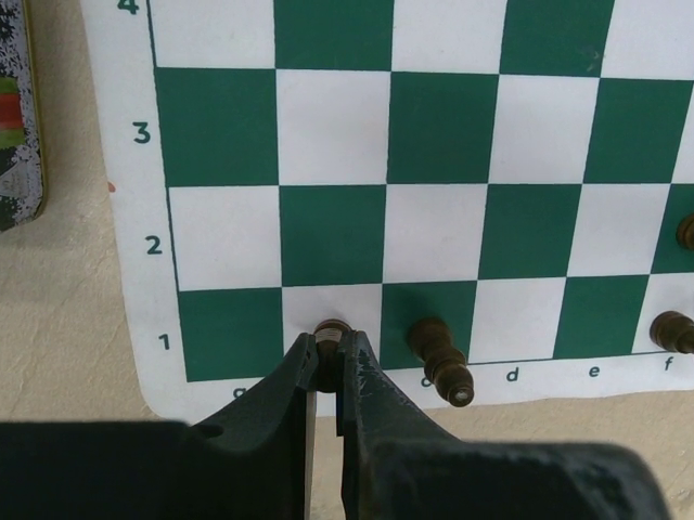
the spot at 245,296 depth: 17.1 cm.
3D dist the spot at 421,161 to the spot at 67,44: 11.5 cm.
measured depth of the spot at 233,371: 18.0 cm.
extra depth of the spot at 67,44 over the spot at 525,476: 10.8 cm.
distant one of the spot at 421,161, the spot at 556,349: The spot at 556,349.
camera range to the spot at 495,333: 18.7 cm.
